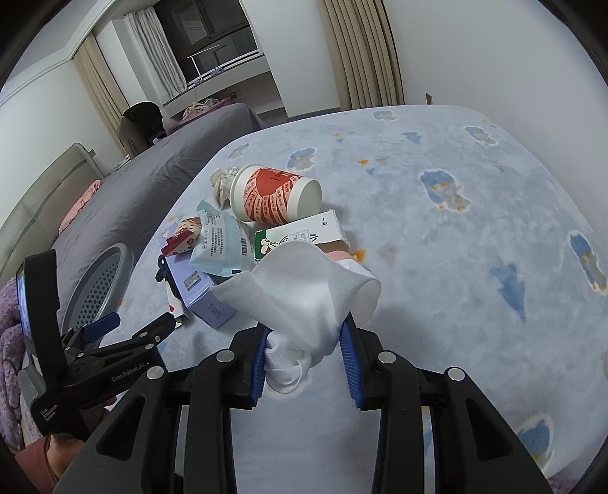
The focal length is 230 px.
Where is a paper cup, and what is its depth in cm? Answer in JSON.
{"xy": [269, 196], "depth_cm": 22.3}
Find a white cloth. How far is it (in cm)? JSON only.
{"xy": [300, 294], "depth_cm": 11.0}
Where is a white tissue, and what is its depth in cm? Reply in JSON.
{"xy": [222, 179], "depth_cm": 30.6}
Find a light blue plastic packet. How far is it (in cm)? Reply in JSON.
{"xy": [222, 251], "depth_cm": 20.2}
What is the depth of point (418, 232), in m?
0.21
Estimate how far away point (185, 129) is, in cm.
102.2
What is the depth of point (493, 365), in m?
0.11
